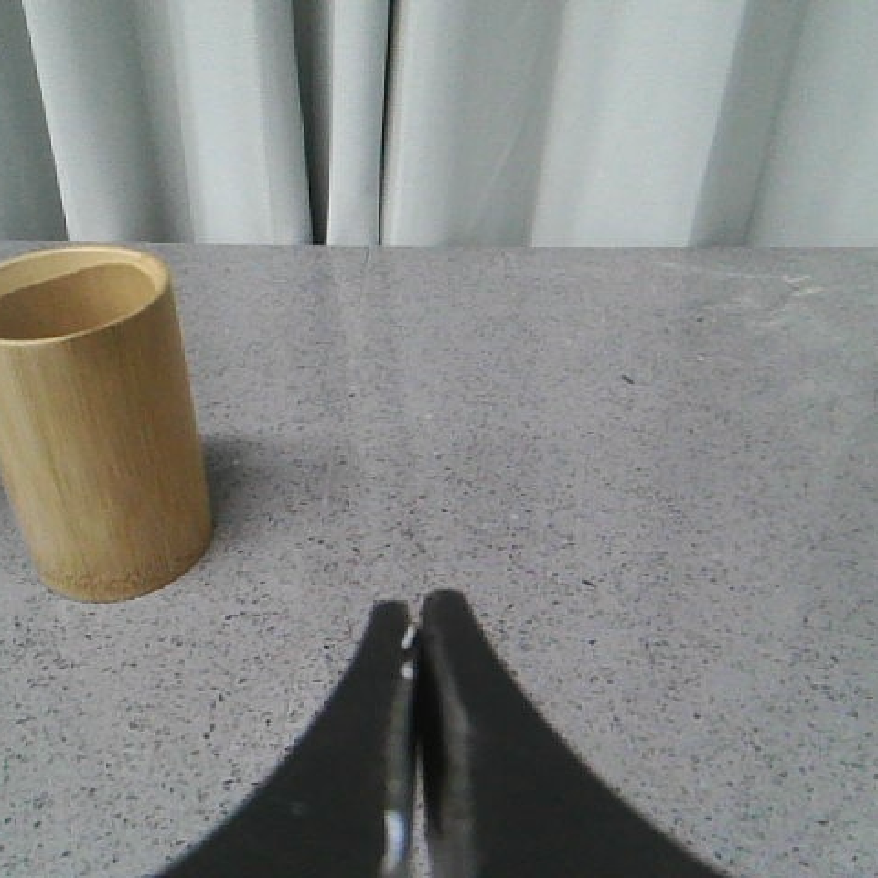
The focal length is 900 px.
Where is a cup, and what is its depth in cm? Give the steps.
Location: (83, 311)
Edge pixels: (44, 252), (152, 590)
Apparent span = √((152 − 44)² + (590 − 252)²) = 355 px
Real span ≈ 14.7 cm
Distance from the camera = focal length × real span / apparent span = 900 × 14.7 / 355 = 37.3 cm
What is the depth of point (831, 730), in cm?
33.0
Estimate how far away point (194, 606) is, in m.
0.381
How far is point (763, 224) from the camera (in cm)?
70.0
